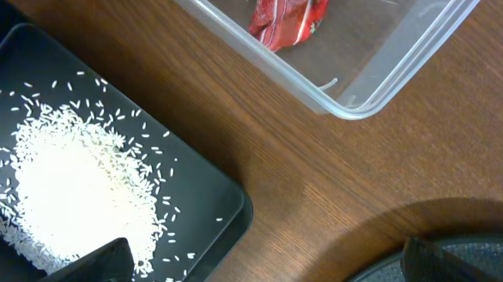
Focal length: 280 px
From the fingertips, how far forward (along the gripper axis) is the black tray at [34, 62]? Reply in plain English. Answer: In the pointing direction, the distance still to close between the jaws and the black tray at [34, 62] is 0.175 metres.
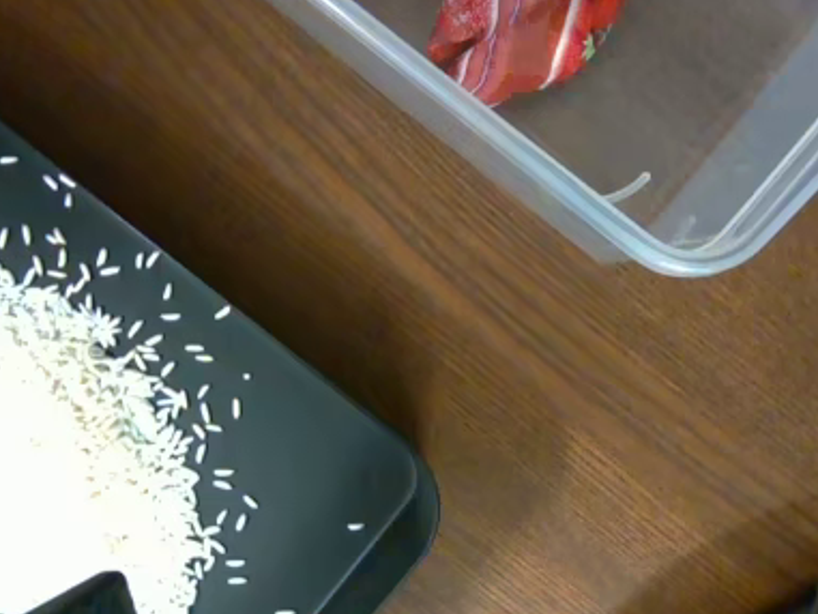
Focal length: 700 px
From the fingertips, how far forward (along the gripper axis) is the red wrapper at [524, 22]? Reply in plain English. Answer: In the pointing direction, the distance still to close between the jaws and the red wrapper at [524, 22] is 0.169 metres.
